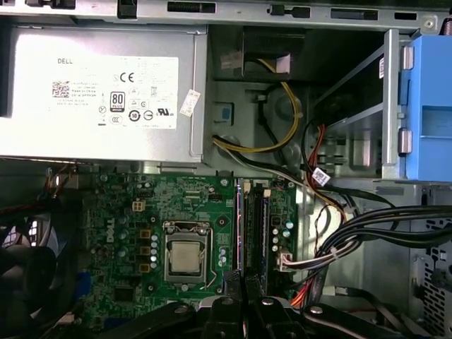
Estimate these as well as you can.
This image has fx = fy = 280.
Prompt: Quick one: in the image, is the power supply right of the large white label or left of it?
Response: left

Prompt: For a robot that picked up the smaller white tag, which way would it carry it to reach the power supply, left or right in the frame?
Response: left

Prompt: The green motherboard at (x=121, y=227) is the goal; which way does the power supply move relative to the camera: farther or closer?
Response: farther

Prompt: For reaching the green motherboard at (x=121, y=227), does the large white label go up or down in the picture?
Response: down

Prompt: Quick one: the large white label narrower than 3 inches?
Response: Yes

Prompt: Is the green motherboard at (x=121, y=227) a place that the large white label reaches by moving closer to the camera or farther from the camera?
Response: farther

Prompt: If the camera stays put, does the green motherboard at (x=121, y=227) need to go right or left to end up horizontally centred?
Response: right

